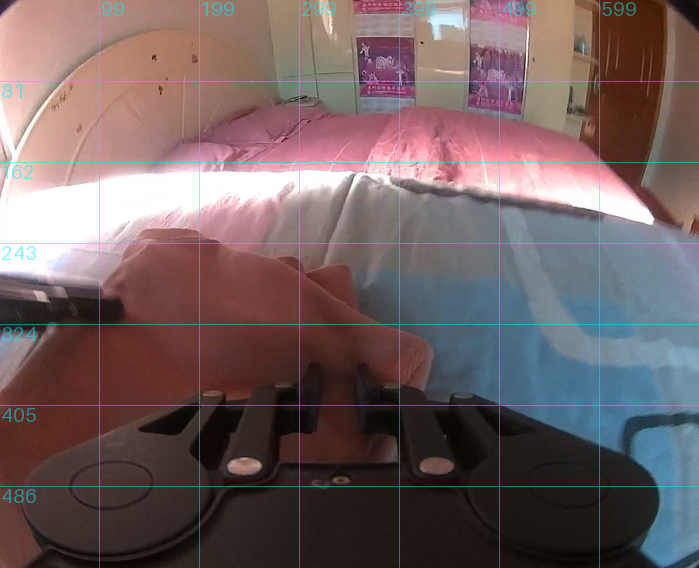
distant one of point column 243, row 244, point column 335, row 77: point column 335, row 77
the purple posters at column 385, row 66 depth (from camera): 1.78 m
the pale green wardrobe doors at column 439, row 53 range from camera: 1.63 m
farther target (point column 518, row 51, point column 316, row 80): point column 316, row 80
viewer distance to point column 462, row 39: 1.52 m
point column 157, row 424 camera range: 0.07 m
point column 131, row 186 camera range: 0.41 m
